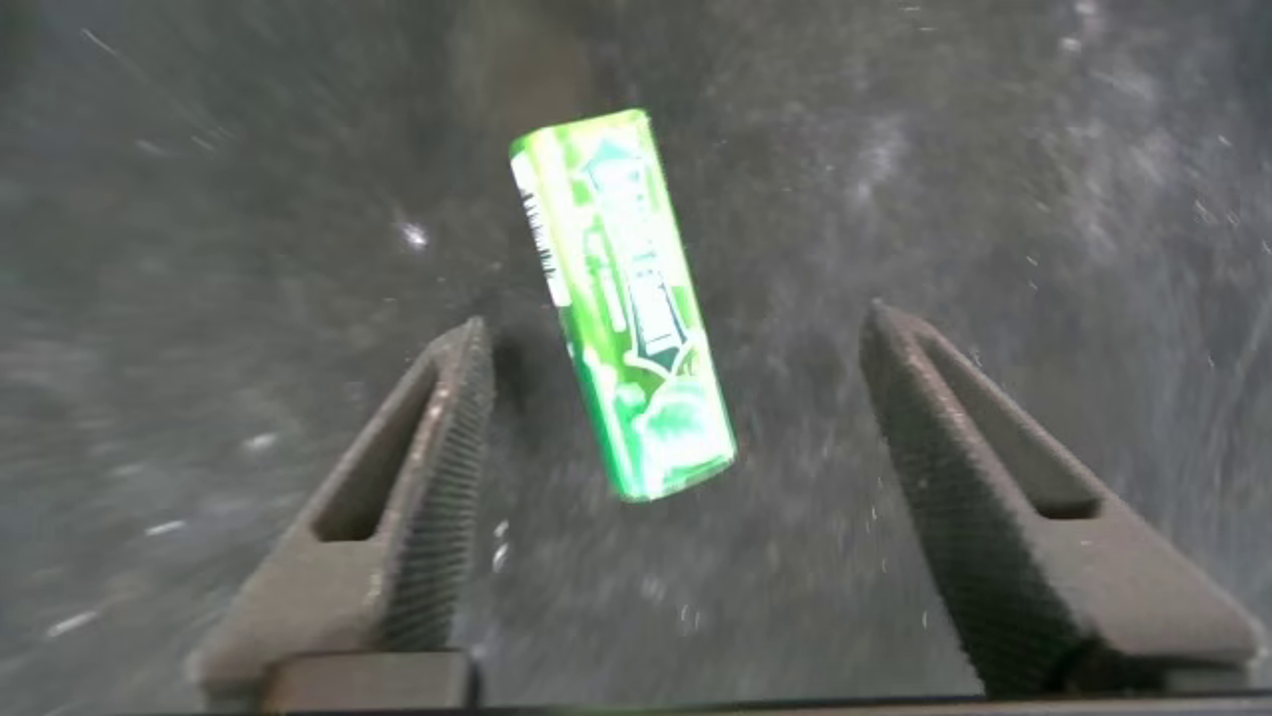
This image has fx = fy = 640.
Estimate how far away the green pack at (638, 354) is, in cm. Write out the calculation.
True size ≈ 8.3 cm
Edge pixels: (574, 121), (677, 493)
Size in the image = √((677 - 574)² + (493 - 121)²) = 386 px
Depth = focal length · true size / size in the image = 640 · 8.3 / 386 = 13.8 cm
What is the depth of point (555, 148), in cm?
13.0
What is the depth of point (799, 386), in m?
0.177
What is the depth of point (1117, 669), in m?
0.060
